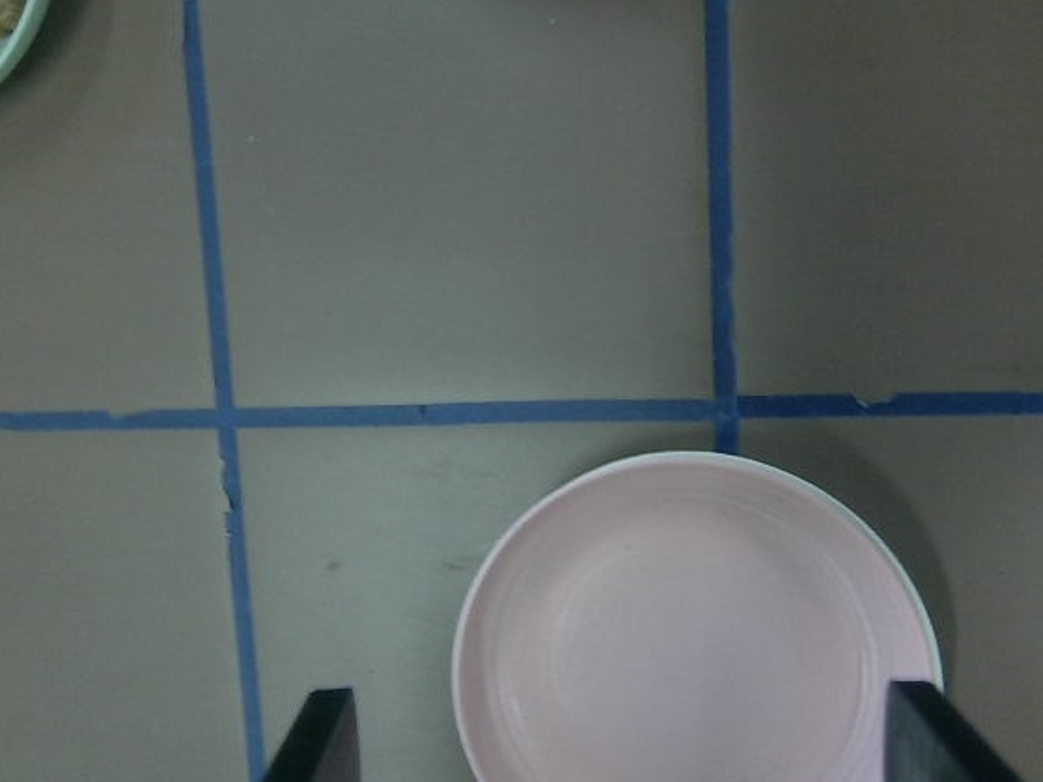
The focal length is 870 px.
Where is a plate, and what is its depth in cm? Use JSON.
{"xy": [685, 633], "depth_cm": 39.6}
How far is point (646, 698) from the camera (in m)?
0.40
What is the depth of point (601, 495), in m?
0.38
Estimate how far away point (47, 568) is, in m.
0.46
